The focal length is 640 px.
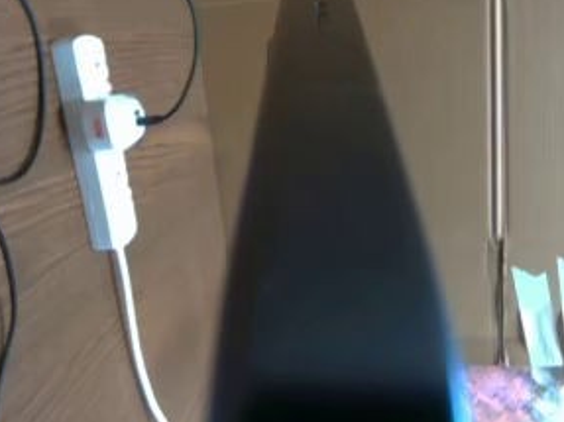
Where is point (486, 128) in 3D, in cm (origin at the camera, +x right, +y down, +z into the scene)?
(30.6, -12.4, 93.8)

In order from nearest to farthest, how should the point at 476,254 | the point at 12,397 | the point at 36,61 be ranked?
the point at 12,397 < the point at 36,61 < the point at 476,254

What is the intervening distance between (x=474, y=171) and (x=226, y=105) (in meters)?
0.40

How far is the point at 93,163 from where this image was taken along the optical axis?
622 mm

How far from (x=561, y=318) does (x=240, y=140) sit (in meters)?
0.59

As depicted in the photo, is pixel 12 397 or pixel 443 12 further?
pixel 443 12

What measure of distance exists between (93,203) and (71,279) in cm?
7.7

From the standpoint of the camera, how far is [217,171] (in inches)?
41.13

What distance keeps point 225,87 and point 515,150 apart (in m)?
0.46

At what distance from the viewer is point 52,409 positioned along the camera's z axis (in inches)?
22.62

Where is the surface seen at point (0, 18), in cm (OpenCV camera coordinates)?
(-22.6, -15.6, 52.9)

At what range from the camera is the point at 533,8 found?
883 millimetres

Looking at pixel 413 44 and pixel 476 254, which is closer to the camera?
pixel 413 44

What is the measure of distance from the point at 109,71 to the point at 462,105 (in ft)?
1.68

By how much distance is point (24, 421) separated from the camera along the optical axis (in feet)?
1.75

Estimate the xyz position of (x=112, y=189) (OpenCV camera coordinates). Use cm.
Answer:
(-16.6, -2.2, 64.4)

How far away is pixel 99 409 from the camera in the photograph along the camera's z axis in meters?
0.65

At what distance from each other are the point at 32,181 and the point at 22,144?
0.03 metres

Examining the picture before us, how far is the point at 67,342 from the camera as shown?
1.977 ft

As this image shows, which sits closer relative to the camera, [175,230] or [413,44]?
[175,230]

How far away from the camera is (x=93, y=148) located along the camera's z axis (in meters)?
0.61

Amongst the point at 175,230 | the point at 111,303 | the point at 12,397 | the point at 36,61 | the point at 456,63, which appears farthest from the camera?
the point at 456,63

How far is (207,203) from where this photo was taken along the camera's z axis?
3.229ft
